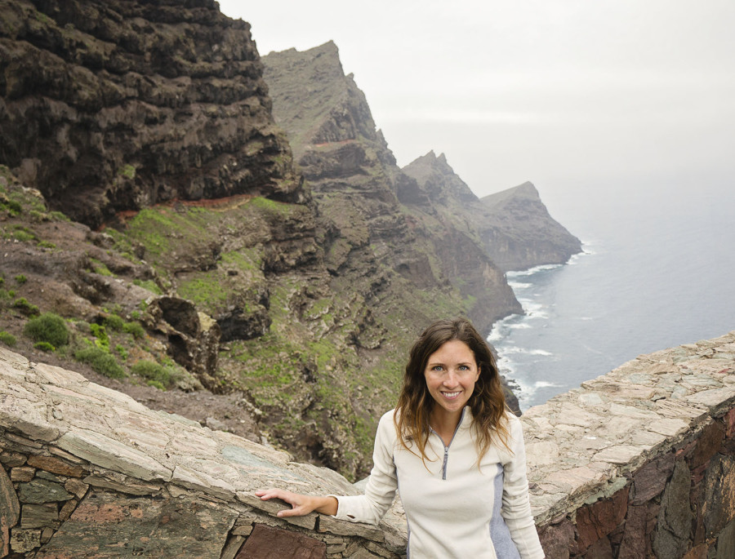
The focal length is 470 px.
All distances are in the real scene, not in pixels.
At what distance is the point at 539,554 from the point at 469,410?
0.99m

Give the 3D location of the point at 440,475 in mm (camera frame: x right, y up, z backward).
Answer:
(449, -1204, -2871)

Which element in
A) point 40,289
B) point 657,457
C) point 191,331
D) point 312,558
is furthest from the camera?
point 191,331

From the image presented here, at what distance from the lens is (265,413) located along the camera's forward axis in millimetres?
24031

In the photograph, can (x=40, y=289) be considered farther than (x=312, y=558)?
Yes

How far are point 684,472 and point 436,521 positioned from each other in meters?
4.11

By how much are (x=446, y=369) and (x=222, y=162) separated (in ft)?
125

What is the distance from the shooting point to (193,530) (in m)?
2.88

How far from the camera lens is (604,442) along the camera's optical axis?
5164 mm

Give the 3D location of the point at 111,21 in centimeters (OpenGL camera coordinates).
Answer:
(-1646, 1659, -3005)

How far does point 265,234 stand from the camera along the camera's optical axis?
130 ft

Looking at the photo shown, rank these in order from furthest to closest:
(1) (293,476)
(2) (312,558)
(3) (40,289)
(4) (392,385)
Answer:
(4) (392,385)
(3) (40,289)
(1) (293,476)
(2) (312,558)

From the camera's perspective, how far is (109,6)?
99.2 ft

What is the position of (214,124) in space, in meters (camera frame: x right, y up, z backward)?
(-12.11, 12.28, -36.97)

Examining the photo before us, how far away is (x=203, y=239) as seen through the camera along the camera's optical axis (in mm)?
32312

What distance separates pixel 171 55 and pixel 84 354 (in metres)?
32.2

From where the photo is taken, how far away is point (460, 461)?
2.87m

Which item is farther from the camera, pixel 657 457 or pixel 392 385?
pixel 392 385

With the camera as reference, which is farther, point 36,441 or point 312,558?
point 312,558

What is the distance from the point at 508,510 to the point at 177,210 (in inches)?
1383

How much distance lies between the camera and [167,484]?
2.80m

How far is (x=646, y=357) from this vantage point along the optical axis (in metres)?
7.52

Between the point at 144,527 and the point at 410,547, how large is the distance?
1637mm
